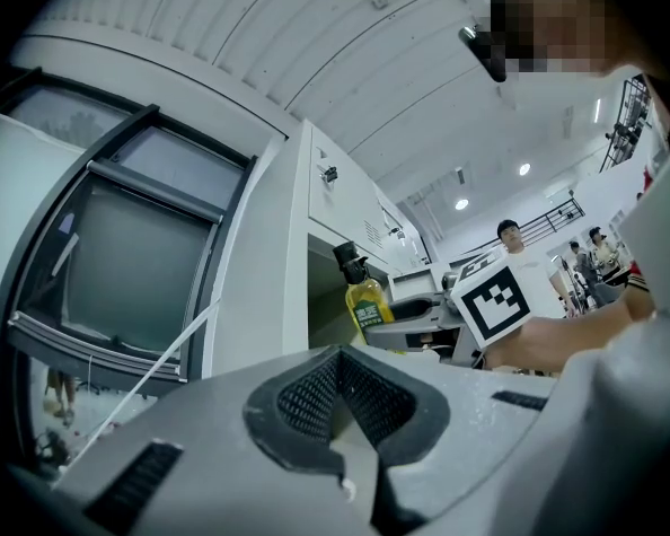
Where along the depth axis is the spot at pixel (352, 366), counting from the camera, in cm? About 9 cm
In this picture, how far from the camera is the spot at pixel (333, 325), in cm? About 51 cm
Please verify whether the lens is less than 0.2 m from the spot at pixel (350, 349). Yes
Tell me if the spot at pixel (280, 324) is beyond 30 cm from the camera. No
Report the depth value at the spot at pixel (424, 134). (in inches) About 52 in
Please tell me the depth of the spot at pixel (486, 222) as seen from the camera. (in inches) About 196 in
